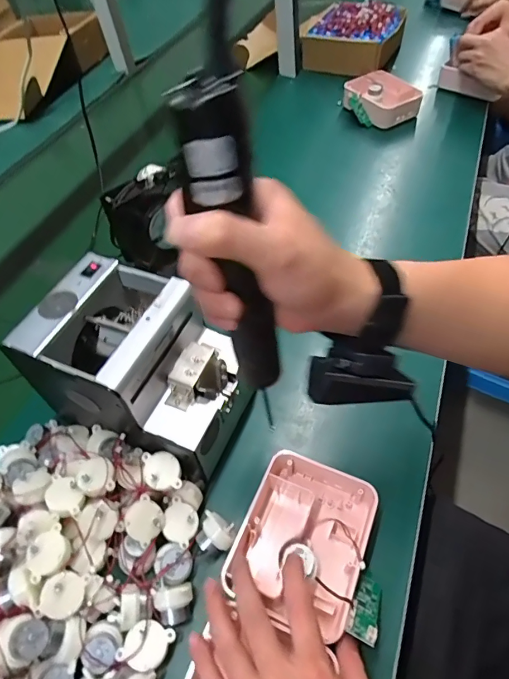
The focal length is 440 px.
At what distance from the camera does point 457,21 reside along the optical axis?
1.068 meters

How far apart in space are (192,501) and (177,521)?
2.1cm

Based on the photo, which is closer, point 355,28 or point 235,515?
point 235,515

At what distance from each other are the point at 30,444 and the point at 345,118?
0.772 metres

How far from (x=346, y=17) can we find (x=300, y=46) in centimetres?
11.2

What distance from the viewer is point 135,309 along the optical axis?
0.461 meters

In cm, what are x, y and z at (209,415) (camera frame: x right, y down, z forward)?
(-4.1, 6.9, 39.5)

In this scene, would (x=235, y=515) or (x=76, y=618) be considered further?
(x=235, y=515)

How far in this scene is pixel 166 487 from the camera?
0.381m

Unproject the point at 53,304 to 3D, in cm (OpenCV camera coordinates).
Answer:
(-18.1, -3.2, 39.2)

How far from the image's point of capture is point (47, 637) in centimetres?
32.3

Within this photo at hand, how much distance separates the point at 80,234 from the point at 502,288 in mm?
620

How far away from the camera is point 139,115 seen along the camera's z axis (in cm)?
108.1

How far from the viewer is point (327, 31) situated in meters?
0.914

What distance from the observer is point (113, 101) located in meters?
1.043

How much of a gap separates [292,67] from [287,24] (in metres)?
0.079

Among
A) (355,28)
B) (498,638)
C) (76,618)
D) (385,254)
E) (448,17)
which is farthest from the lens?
(448,17)

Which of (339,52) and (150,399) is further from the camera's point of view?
(339,52)

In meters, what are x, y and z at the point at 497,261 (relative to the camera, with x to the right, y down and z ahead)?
(0.181, -0.059, 0.325)

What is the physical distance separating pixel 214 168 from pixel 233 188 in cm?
1.3

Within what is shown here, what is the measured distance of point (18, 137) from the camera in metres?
0.999

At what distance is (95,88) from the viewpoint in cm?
113.1

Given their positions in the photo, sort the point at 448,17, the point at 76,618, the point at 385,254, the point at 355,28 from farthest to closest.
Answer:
1. the point at 448,17
2. the point at 355,28
3. the point at 385,254
4. the point at 76,618
